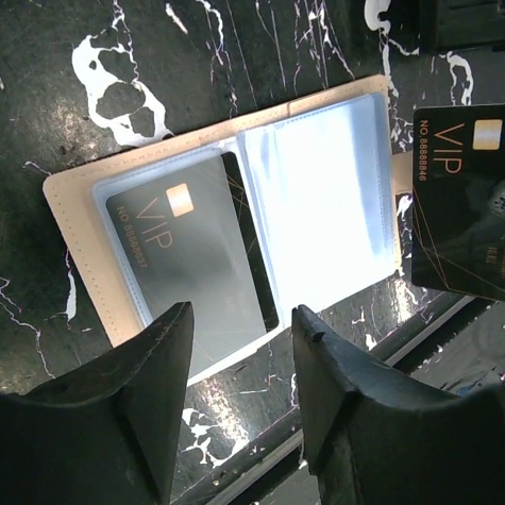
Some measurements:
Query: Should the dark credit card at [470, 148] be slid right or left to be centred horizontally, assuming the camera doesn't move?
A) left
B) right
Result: A
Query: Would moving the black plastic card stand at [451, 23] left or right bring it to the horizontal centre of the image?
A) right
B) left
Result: B
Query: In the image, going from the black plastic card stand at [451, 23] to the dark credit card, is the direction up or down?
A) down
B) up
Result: A
